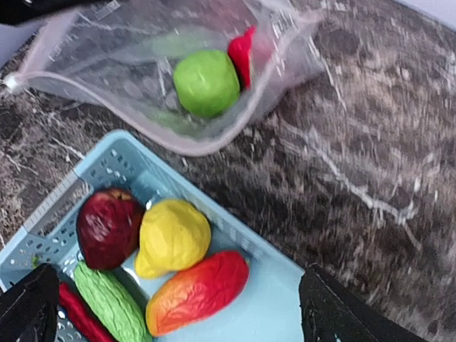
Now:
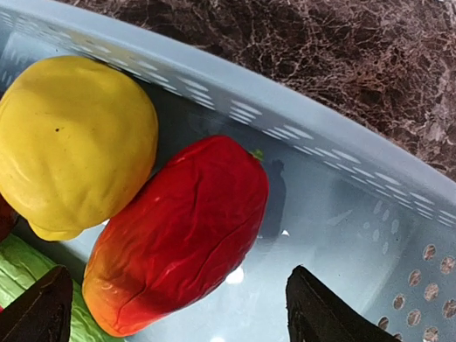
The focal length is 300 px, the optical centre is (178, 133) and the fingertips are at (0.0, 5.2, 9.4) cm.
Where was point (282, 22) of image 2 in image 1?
[277, 209]
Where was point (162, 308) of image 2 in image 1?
[184, 320]
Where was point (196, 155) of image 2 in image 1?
[223, 254]
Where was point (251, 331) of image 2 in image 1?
out of view
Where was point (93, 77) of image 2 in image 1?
[193, 214]
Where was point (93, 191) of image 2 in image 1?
[184, 254]
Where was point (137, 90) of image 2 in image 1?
[208, 224]
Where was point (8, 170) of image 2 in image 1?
[157, 236]
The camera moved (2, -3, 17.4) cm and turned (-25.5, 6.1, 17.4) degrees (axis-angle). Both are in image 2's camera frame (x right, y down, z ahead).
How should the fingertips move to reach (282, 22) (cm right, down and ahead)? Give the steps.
In image 1: (277, 209)
Lens distortion: too large to triangulate
Estimated depth ≈ 13.8 cm
Right of the camera ≈ 5.2 cm
Down from the camera ≈ -5.6 cm
From the fingertips = (right, down, depth) − fingertips = (5.2, -5.6, 13.8) − (0.0, 5.2, 9.4) = (5.2, -10.8, 4.4) cm
Would closing now pinch that exact spot? no
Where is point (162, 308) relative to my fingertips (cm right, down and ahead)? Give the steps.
In image 1: (184, 320)
Lens distortion: too large to triangulate
Estimated depth ≈ 10.4 cm
Right of the camera ≈ -0.7 cm
Down from the camera ≈ 6.8 cm
From the fingertips = (right, down, depth) − fingertips = (-0.7, 6.8, 10.4) − (0.0, 5.2, 9.4) = (-0.7, 1.6, 1.0) cm
Would closing now pinch that exact spot? no
